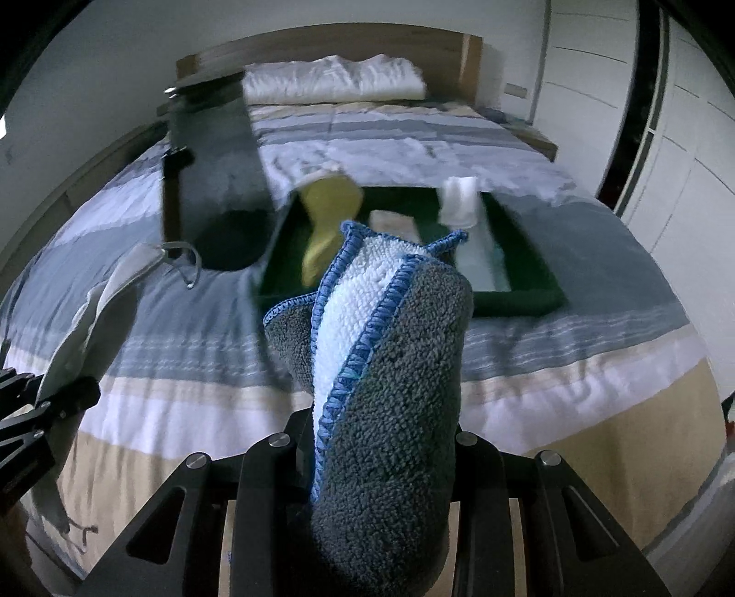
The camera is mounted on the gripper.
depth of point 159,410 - 213 mm.
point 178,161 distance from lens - 202 mm.
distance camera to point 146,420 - 204 mm.
